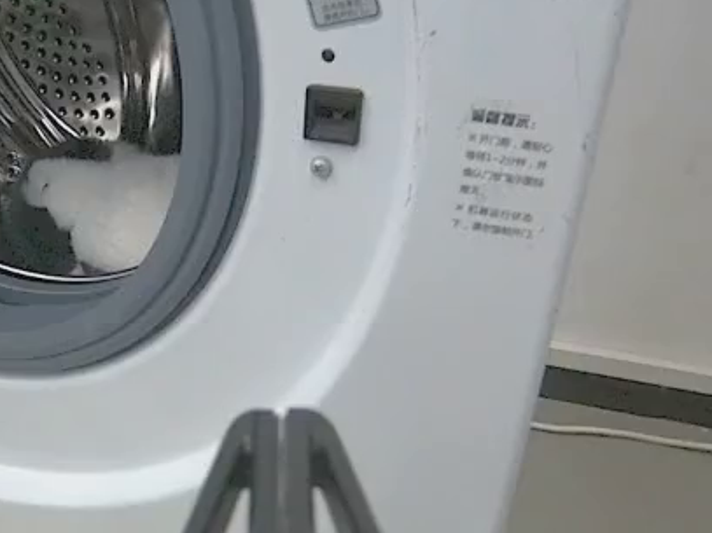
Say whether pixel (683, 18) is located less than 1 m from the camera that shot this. Yes
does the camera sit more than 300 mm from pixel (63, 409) Yes
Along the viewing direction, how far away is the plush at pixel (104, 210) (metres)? 0.592 m, roughly.
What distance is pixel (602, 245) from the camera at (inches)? It's roughly 35.3 in from the lens.
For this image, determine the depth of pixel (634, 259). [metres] Roughly 0.895 m from the viewpoint.
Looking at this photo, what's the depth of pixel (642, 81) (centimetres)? Roughly 82.1 cm from the viewpoint.
